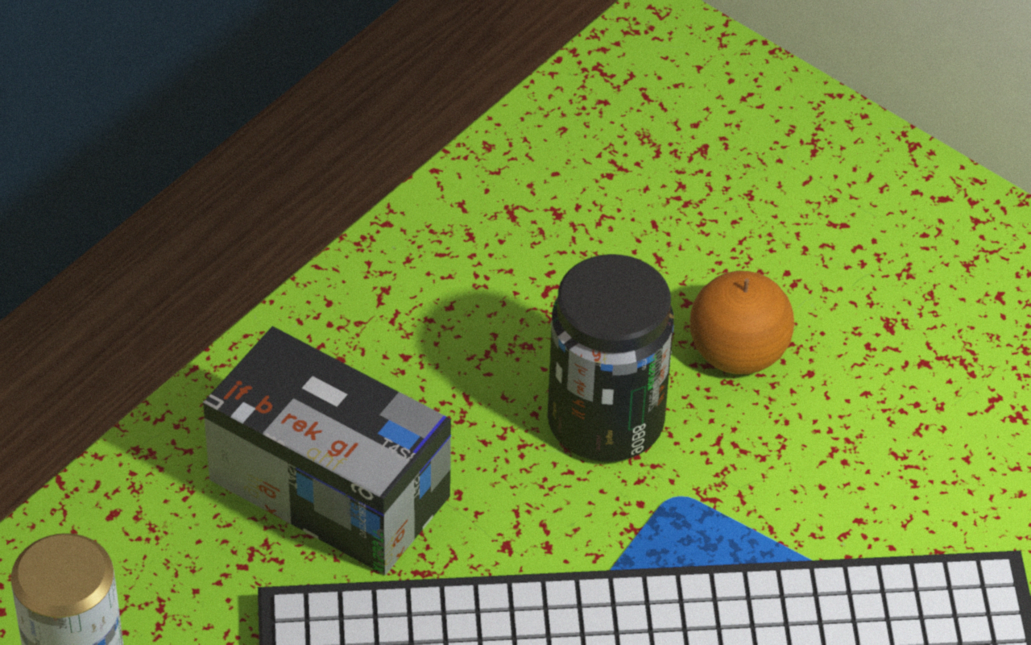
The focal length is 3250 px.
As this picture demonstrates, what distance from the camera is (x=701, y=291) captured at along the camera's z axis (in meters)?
1.93

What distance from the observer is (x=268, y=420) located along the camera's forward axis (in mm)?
1823

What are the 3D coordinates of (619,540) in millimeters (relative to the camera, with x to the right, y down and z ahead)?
(60, 125, 1866)

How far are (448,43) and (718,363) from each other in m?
1.25

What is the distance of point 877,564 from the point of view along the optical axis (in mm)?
1839

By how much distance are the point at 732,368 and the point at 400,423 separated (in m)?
0.22

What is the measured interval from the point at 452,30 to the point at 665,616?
141.2 cm

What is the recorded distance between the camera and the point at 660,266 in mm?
2000

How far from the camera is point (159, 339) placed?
2.89 metres

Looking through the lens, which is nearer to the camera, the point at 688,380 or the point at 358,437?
the point at 358,437

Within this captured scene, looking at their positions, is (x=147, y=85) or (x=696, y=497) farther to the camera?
(x=147, y=85)

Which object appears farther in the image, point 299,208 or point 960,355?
point 299,208

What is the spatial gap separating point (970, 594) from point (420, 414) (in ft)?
1.07

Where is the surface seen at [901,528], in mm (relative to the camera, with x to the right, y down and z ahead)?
(223, 119, 1876)

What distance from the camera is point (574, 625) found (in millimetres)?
1805

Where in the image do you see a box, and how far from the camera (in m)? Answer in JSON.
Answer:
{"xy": [328, 449], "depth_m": 1.811}

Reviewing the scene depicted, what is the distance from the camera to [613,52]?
2118 mm

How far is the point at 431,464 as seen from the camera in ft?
6.01
